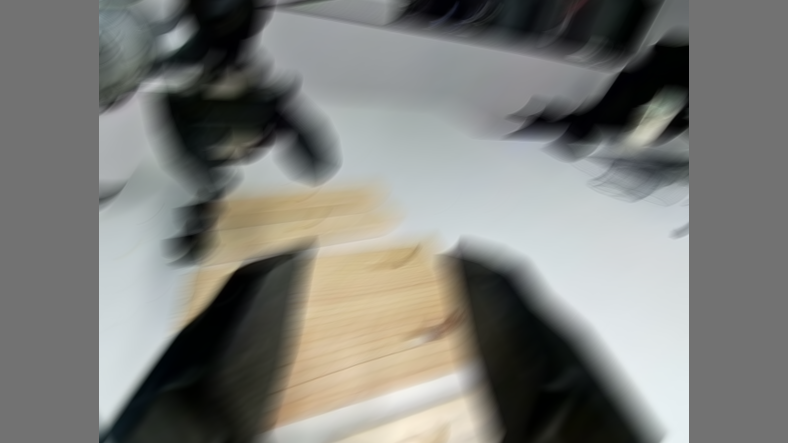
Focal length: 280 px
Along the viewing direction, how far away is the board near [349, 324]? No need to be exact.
roughly 21 centimeters
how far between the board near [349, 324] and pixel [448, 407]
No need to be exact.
roughly 8 centimeters
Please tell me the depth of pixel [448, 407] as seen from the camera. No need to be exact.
roughly 17 centimeters
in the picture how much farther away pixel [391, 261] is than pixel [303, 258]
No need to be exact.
roughly 17 centimeters
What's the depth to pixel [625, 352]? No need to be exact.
roughly 24 centimeters
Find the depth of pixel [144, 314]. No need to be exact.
roughly 22 centimeters
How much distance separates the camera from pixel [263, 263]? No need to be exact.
roughly 8 centimeters
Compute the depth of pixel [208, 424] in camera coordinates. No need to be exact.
roughly 5 centimeters
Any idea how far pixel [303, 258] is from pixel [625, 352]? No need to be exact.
roughly 28 centimeters
